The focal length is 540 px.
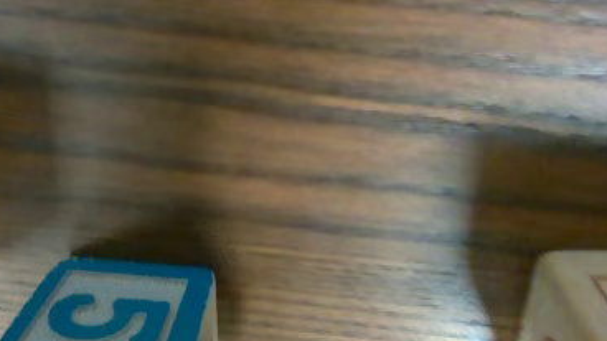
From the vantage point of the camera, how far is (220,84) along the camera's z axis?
0.082m

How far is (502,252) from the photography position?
3.67 inches

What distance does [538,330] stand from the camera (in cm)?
9.2

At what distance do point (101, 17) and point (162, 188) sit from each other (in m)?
0.029

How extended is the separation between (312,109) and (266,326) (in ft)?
0.147

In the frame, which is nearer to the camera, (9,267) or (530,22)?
(530,22)

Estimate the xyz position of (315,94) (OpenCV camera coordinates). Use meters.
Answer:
(0.002, -0.011, 0.082)

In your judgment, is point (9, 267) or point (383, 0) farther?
point (9, 267)

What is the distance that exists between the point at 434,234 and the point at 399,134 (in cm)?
1.9

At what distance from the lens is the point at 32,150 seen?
0.287 ft

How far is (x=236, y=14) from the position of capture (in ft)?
0.254

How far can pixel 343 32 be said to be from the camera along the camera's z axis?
0.256ft

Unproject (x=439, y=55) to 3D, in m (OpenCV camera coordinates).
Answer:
(0.019, -0.016, 0.079)

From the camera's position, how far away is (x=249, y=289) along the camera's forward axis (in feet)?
0.324

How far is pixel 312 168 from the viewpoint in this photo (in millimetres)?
88

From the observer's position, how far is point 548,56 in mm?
79

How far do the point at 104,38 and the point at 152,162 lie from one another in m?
0.021

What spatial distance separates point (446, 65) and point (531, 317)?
0.047 meters

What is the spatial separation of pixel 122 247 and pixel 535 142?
0.071 m

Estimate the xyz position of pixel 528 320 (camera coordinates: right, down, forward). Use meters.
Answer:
(0.038, 0.026, 0.096)
